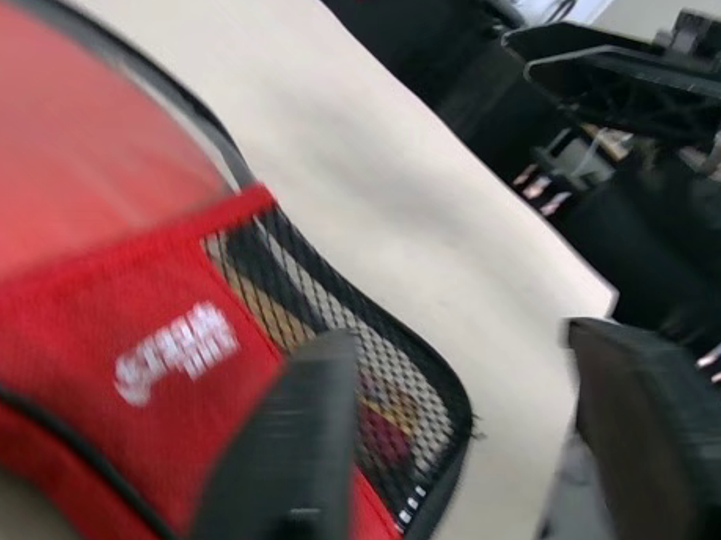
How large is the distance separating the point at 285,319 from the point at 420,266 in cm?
17.2

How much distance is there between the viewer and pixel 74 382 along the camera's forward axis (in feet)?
0.482

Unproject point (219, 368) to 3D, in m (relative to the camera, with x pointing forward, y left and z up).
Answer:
(0.169, 0.038, -0.027)

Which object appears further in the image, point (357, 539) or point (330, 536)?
point (357, 539)

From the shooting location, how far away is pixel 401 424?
0.194 m

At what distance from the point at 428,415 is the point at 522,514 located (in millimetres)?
88

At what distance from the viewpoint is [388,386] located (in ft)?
0.664

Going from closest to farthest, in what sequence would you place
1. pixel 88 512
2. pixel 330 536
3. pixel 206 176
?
1. pixel 330 536
2. pixel 88 512
3. pixel 206 176

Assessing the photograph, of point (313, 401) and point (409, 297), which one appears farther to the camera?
point (409, 297)

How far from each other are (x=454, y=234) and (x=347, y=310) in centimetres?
22.9

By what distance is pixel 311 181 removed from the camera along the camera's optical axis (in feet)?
1.138

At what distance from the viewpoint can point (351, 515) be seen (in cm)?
8.4

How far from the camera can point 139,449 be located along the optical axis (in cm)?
14.5

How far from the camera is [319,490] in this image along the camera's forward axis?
0.073 m

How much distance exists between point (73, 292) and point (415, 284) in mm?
206

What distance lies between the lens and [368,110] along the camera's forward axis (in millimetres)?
495

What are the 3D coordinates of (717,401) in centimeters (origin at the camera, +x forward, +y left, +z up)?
(7.7, -4.6, -1.7)

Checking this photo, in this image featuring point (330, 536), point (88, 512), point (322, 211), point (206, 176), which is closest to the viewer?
point (330, 536)

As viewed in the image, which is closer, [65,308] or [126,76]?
[65,308]

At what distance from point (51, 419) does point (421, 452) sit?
4.05 inches

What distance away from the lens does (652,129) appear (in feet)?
0.800

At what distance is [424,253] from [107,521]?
267 millimetres

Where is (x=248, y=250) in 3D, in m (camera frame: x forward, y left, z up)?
(0.208, 0.036, 0.006)
